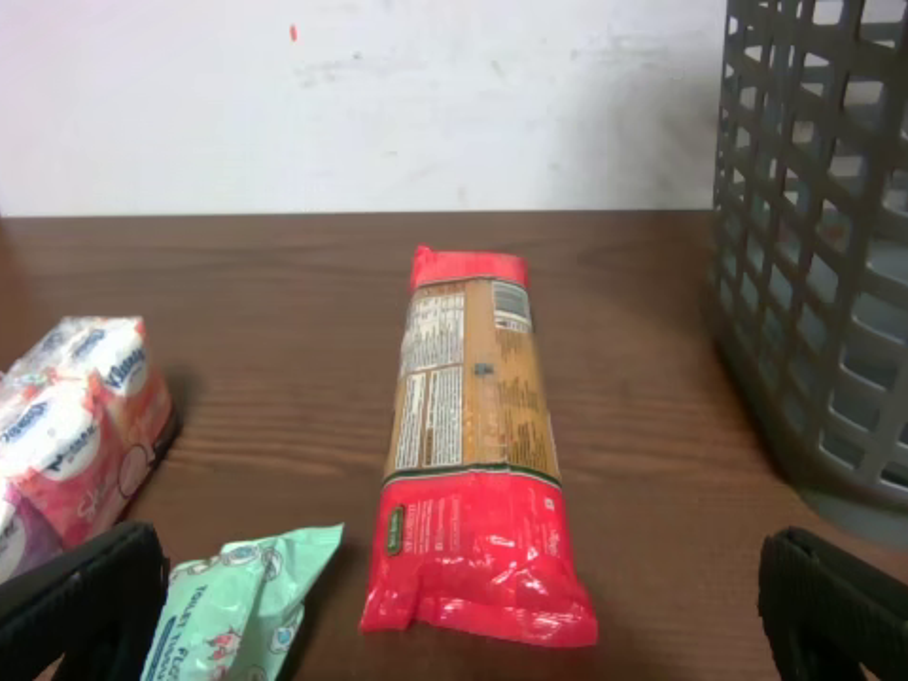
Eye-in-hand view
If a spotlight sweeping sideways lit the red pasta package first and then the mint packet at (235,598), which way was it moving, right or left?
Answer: left
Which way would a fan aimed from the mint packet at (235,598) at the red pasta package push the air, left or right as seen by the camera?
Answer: right
